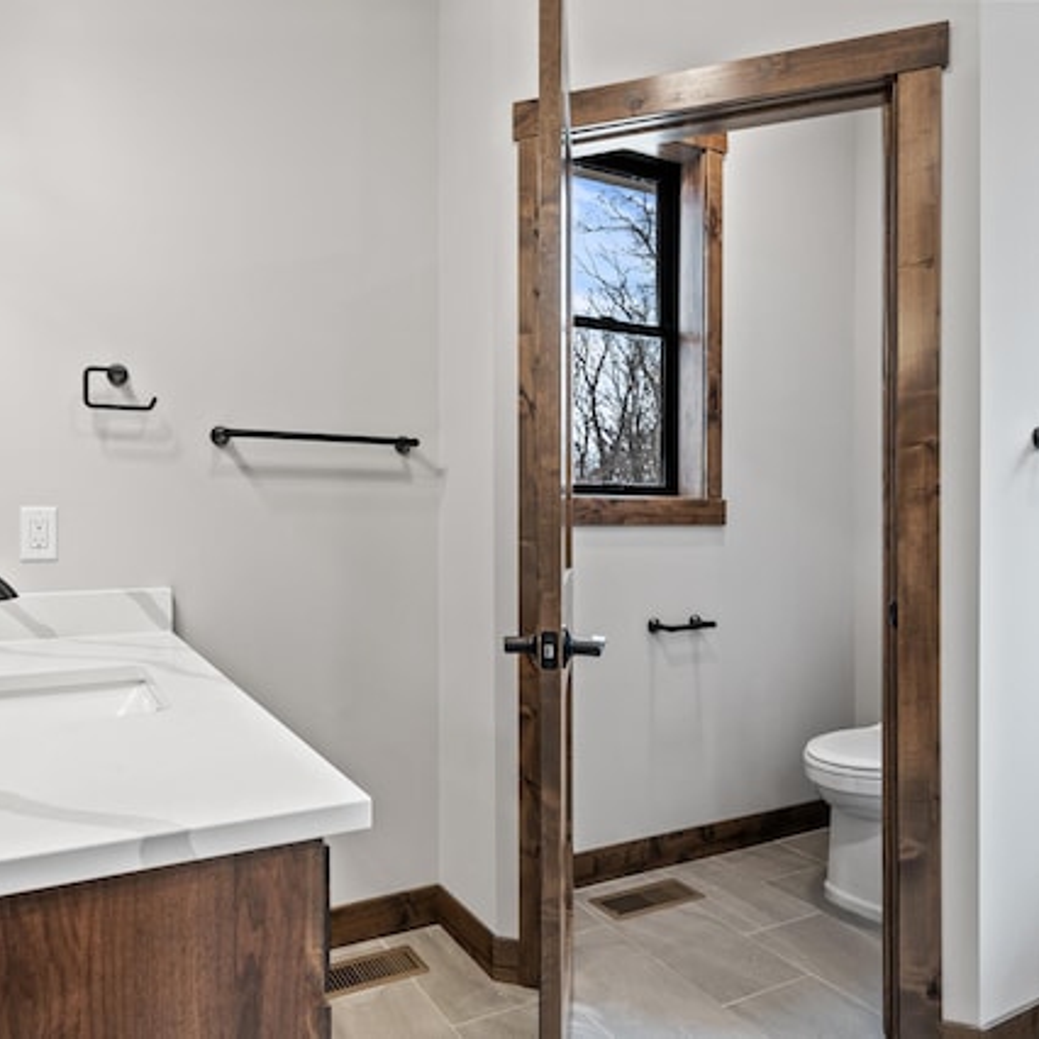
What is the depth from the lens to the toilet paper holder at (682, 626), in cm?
263.0
